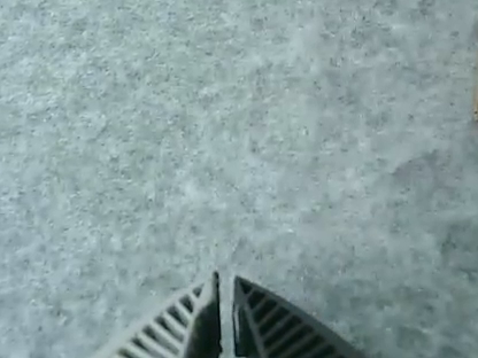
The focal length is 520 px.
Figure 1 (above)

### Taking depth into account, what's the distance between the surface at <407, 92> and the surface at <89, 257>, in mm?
roughly 139 millimetres

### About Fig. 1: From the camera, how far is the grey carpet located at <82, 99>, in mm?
224 millimetres from the camera.

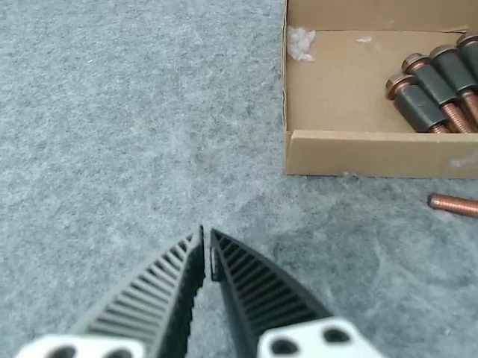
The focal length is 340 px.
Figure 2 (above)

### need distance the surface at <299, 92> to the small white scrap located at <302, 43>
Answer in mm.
approx 46 millimetres

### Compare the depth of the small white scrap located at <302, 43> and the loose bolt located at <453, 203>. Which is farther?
The small white scrap is farther.

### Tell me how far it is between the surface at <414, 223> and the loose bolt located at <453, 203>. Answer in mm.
roughly 24 millimetres

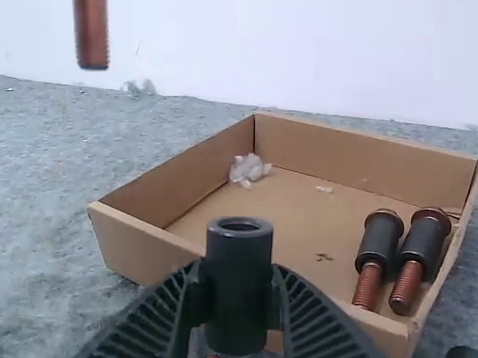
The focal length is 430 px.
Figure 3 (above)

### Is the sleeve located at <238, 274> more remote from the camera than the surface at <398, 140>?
no

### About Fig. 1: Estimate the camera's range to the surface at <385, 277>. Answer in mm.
Around 179 millimetres.

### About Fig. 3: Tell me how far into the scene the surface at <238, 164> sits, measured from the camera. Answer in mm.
Roughly 314 millimetres from the viewpoint.

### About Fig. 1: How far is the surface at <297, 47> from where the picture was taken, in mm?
It's about 219 millimetres away.

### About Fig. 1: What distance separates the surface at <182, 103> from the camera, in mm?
It's about 215 millimetres away.

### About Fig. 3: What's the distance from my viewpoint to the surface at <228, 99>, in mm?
It's roughly 494 millimetres from the lens.

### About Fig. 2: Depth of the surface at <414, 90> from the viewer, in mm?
Looks like 228 millimetres.

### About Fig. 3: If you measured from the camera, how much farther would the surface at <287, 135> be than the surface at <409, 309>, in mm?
Roughly 122 millimetres.

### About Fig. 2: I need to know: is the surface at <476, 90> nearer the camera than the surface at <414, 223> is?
no

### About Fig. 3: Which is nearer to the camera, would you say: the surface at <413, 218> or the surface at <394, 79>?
Going with the surface at <413, 218>.

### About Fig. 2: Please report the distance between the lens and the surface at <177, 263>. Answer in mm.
I'd say 109 millimetres.

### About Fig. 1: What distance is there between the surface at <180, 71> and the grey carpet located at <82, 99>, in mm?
Roughly 43 millimetres in a straight line.

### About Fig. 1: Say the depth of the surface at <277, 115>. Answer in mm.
Around 206 millimetres.

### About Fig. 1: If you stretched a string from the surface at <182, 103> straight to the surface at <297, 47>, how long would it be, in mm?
I get 53 millimetres.

